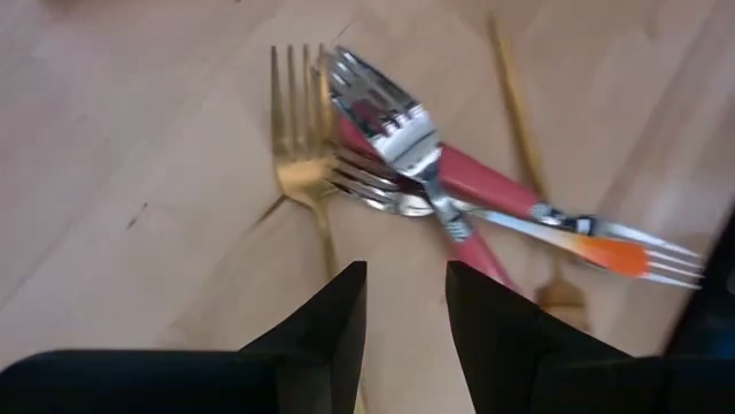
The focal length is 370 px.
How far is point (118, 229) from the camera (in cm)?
13.5
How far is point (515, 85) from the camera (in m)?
0.185
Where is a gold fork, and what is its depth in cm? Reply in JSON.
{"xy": [304, 132], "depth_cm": 15.4}
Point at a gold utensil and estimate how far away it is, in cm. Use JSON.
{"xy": [559, 297], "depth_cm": 19.3}
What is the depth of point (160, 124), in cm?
13.8
